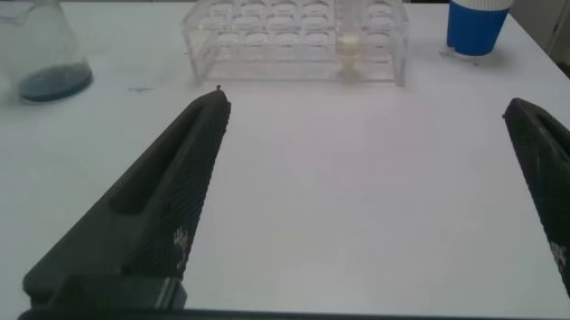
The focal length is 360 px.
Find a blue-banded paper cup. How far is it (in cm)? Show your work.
Pixel: (479, 7)
Opposite edges: (449, 12), (505, 16)
Size in pixels = √((505 − 449)² + (16 − 12)²) = 56 px
Physical size ≈ 6.3 cm
Depth = focal length × physical size ÷ size in pixels = 360 × 6.3 ÷ 56 = 40.5 cm
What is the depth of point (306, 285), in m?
0.237
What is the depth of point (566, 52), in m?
1.674
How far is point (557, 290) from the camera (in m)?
0.234
